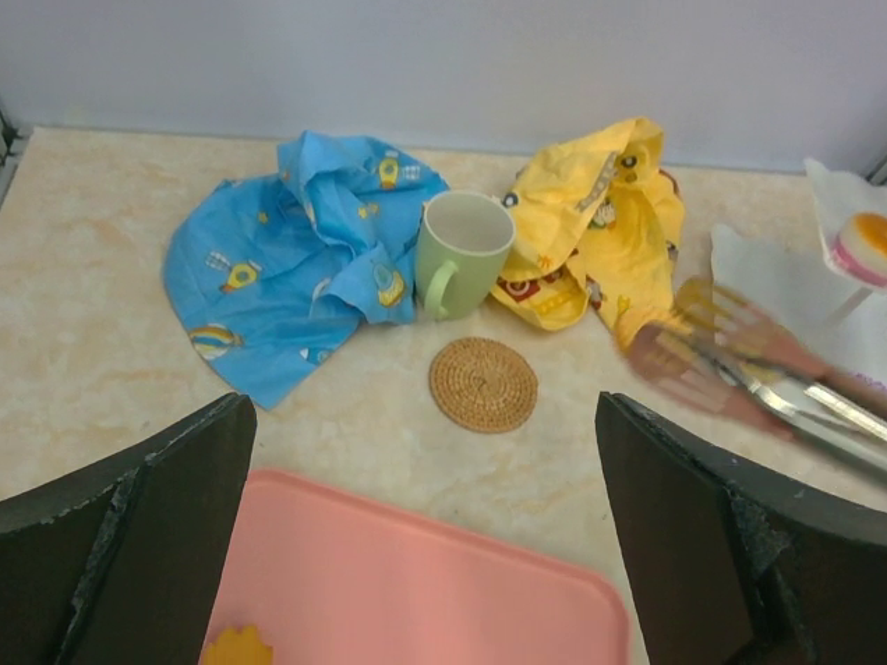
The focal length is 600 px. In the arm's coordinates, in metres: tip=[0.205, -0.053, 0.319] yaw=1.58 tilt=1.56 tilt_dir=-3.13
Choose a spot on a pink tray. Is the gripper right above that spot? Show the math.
Pink tray: pixel (366, 584)
Spot straight below the gripper: (342, 664)
Offset right in the picture ~ 0.011 m
Offset up in the picture ~ 0.050 m
Picture right, in the arm's axes = (cos(yaw), sin(yaw)) = (cos(1.58), sin(1.58)) = (-0.009, 1.000)
Picture up, in the arm's axes = (-sin(yaw), cos(yaw)) = (-1.000, -0.009)
Move = offset right * picture right + offset up * picture up = 0.011 * (-0.009, 1.000) + 0.050 * (-1.000, -0.009) = (-0.050, 0.011) m
Goal = tip + move = (0.205, -0.053) + (-0.050, 0.011) = (0.155, -0.042) m
Distance to move = sqrt((-0.050)**2 + 0.011**2) = 0.051 m
Lined up (within 0.02 m)? 0.051 >= 0.02, so no
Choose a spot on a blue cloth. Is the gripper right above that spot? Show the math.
Blue cloth: pixel (287, 266)
Spot straight below the gripper: (342, 664)
Offset right in the picture ~ -0.080 m
Offset up in the picture ~ 0.327 m
Picture right, in the arm's axes = (cos(yaw), sin(yaw)) = (cos(1.58), sin(1.58)) = (-0.009, 1.000)
Picture up, in the arm's axes = (-sin(yaw), cos(yaw)) = (-1.000, -0.009)
Move = offset right * picture right + offset up * picture up = -0.080 * (-0.009, 1.000) + 0.327 * (-1.000, -0.009) = (-0.326, -0.083) m
Goal = tip + move = (0.205, -0.053) + (-0.326, -0.083) = (-0.121, -0.136) m
Distance to move = sqrt((-0.326)**2 + (-0.083)**2) = 0.336 m
Lined up (within 0.02 m)? 0.336 >= 0.02, so no
